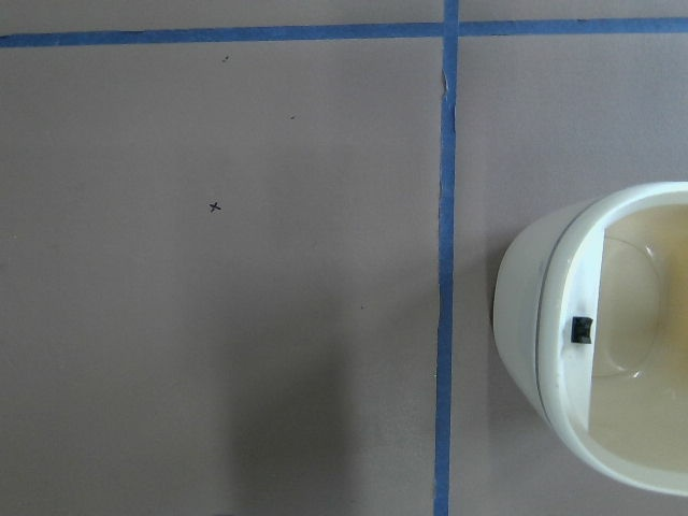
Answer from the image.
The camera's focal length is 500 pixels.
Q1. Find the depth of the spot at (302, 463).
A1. Around 36.0 centimetres

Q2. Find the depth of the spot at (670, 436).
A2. Around 26.1 centimetres

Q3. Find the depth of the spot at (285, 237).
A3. Around 35.9 centimetres

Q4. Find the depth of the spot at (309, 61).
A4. Around 35.5 centimetres

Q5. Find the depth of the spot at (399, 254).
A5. Around 35.2 centimetres

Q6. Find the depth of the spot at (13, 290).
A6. Around 37.6 centimetres

